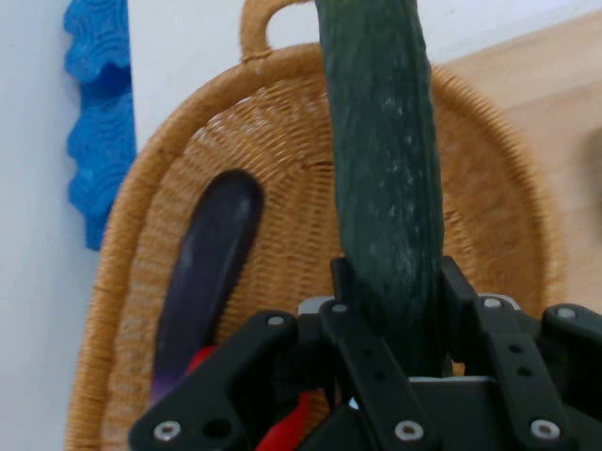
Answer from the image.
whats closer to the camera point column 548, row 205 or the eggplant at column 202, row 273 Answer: Point column 548, row 205.
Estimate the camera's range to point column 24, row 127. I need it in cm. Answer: Somewhere near 66 centimetres.
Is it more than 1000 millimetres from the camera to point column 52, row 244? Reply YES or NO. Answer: NO
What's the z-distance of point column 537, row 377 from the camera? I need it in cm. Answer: About 11 centimetres from the camera.
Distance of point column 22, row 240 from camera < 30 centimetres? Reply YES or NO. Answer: NO
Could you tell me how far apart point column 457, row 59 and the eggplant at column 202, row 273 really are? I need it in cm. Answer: Just about 22 centimetres.
